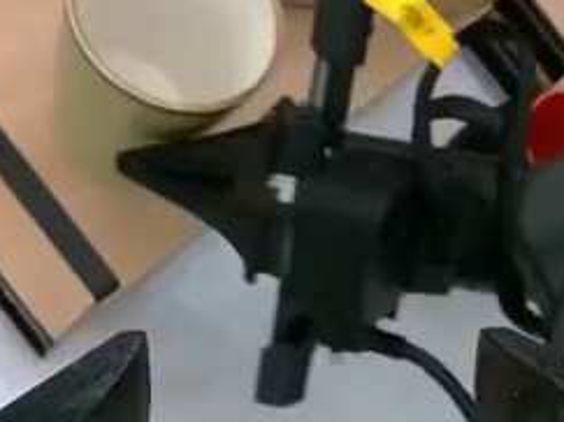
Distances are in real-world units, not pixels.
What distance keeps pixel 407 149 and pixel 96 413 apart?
9.41 inches

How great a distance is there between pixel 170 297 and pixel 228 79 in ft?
0.556

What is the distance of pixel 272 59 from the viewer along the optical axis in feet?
1.072

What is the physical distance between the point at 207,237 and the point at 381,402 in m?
0.155

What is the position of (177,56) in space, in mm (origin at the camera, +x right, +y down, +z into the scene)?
(-46, -67, 329)

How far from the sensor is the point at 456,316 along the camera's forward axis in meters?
0.532

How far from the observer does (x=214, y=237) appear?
0.473m

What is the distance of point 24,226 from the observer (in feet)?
1.248

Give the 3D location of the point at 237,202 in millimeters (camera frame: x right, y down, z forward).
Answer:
(-19, -3, 313)

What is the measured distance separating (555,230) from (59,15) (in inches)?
12.12

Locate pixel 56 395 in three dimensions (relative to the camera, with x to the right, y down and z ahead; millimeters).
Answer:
(-25, 20, 80)

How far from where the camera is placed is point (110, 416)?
83mm

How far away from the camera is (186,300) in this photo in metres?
0.453

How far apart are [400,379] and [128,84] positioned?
0.284 metres

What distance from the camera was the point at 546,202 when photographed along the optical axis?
0.224 metres

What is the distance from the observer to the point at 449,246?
287 millimetres

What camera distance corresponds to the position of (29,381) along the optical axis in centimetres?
40.2

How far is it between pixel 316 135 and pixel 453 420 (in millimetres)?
288
